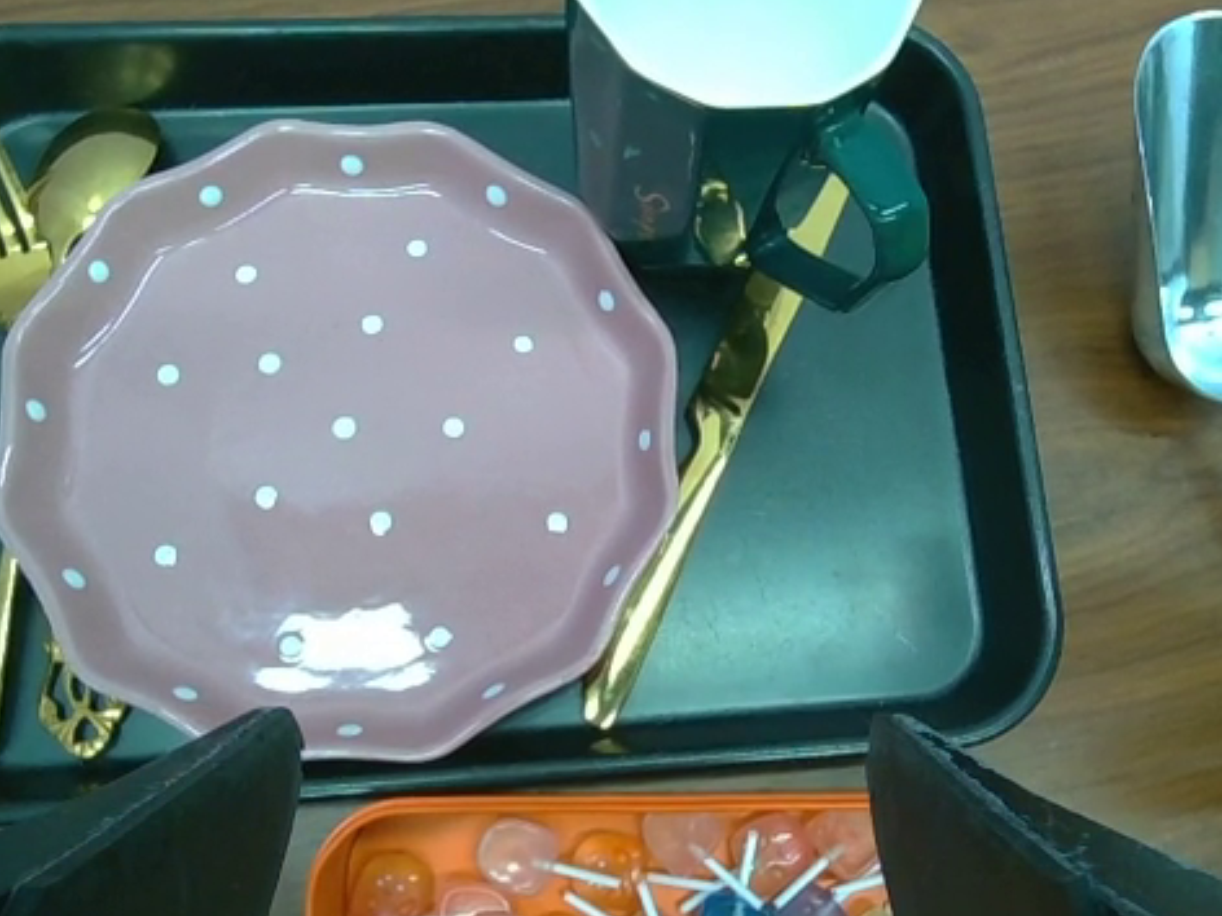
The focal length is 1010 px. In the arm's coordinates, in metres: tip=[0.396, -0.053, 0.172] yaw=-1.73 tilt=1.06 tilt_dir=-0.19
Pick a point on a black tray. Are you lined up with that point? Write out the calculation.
Black tray: pixel (871, 565)
Where the gripper would land, going straight down: (577, 763)
Error right in the image ≈ 0.092 m
Error up in the image ≈ 0.062 m
Image right, in the arm's axes = (cos(yaw), sin(yaw)) = (cos(-1.73), sin(-1.73)) = (-0.159, -0.987)
Image up, in the arm's axes = (-sin(yaw), cos(yaw)) = (0.987, -0.159)
Move = error right × image right + error up × image up = 0.092 × (-0.159, -0.987) + 0.062 × (0.987, -0.159) = (0.047, -0.101) m
New position = tip + move = (0.396, -0.053) + (0.047, -0.101) = (0.443, -0.154) m
Length of the move = √(0.047² + (-0.101)²) = 0.111 m
Lined up (within 0.02 m)? 0.111 ≥ 0.02, so no
